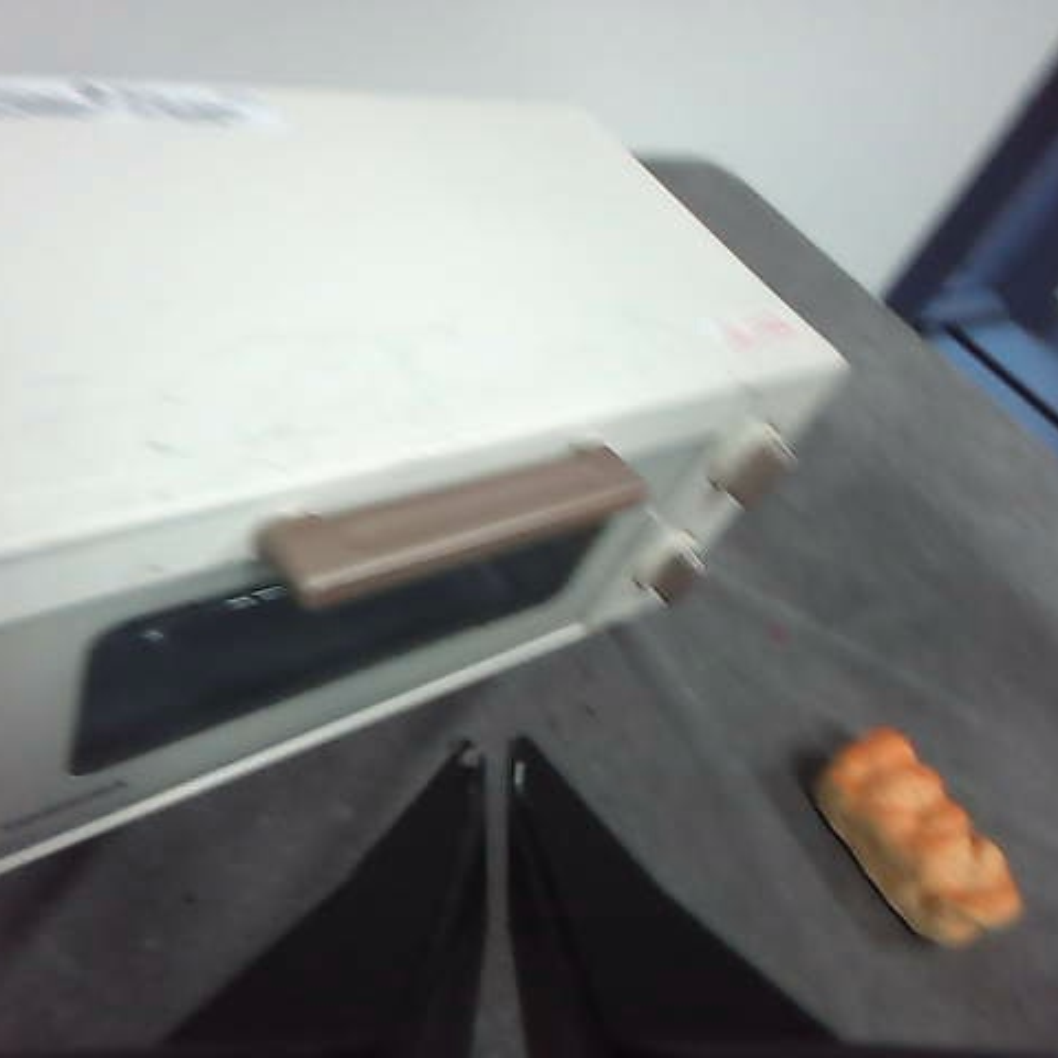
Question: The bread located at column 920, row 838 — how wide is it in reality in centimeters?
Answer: 5.9

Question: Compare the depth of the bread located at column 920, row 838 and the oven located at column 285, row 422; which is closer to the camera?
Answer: oven

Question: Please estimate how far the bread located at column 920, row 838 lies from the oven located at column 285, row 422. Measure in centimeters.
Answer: 37.6

